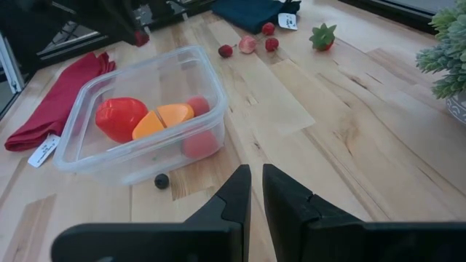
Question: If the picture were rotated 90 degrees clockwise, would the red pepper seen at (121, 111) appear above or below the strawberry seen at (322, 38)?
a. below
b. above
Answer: b

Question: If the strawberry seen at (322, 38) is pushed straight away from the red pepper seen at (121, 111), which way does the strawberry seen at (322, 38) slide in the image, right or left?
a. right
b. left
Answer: a

